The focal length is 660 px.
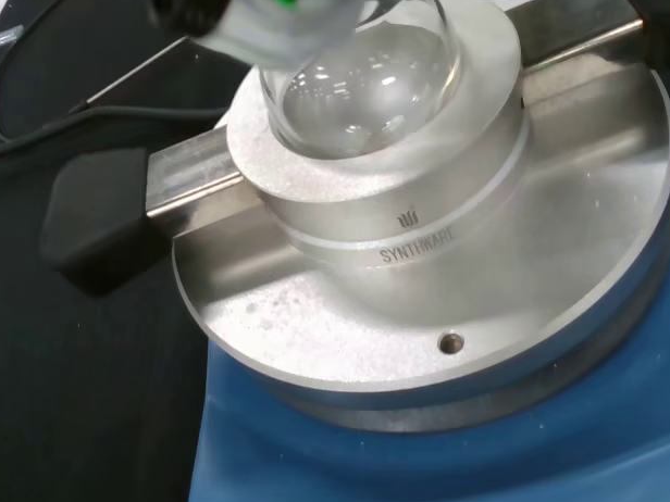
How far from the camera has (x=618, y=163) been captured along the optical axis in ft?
0.53

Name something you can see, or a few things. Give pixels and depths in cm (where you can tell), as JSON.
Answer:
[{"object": "clear round-bottom flask", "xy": [360, 75]}, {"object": "silver block", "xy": [404, 201], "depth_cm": 15.2}]

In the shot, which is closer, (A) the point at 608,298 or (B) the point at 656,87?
(A) the point at 608,298

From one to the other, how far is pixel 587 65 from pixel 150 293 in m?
0.23

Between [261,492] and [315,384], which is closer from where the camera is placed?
[315,384]

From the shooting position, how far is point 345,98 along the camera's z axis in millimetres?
169

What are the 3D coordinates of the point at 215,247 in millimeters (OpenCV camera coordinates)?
(-34, -1, 192)

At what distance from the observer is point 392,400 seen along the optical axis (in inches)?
6.08

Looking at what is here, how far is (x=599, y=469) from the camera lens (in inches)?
6.03

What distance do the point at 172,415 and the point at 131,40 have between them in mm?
315

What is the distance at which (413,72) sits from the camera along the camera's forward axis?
0.540 ft

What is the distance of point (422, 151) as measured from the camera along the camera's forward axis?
0.15 m

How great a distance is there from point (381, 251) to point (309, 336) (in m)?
0.03

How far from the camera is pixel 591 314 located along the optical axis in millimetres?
146

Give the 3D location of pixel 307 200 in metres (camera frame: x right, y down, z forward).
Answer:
(-0.006, -0.012, 0.155)

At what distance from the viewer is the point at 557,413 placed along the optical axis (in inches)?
6.49

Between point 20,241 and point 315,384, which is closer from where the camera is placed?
point 315,384

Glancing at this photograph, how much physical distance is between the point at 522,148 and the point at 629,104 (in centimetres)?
3.1
